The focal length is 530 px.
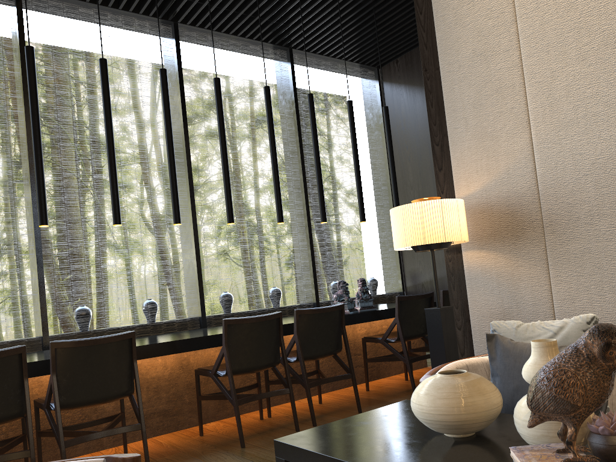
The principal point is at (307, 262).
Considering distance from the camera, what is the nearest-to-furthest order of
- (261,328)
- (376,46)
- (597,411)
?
1. (597,411)
2. (261,328)
3. (376,46)

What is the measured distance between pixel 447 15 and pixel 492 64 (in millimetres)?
432

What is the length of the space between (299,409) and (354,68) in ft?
16.1

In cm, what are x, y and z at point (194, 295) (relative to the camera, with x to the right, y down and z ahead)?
(-120, 34, 562)

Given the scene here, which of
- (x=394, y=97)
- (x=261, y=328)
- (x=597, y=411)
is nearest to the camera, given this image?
(x=597, y=411)

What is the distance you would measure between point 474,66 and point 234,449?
2.64 m

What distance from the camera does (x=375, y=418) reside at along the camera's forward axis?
1.71m

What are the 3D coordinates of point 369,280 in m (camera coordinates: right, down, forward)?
(0.82, 0.24, 7.04)

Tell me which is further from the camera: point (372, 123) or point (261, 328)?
point (372, 123)

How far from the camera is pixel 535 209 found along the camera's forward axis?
8.35 ft

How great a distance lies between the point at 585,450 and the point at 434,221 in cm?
159

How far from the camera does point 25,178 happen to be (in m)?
4.87

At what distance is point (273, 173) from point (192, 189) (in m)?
1.20

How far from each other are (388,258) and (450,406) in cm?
619

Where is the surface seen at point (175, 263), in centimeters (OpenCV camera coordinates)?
(-476, 2, 1912)

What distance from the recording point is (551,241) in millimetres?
2489

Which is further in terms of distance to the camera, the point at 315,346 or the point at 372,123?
the point at 372,123

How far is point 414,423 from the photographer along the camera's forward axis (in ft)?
5.26

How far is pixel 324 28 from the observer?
615 cm

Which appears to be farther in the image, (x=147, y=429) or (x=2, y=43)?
(x=2, y=43)

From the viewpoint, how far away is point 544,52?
8.09 feet

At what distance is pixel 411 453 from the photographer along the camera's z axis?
1.33 metres

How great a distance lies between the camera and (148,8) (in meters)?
5.50
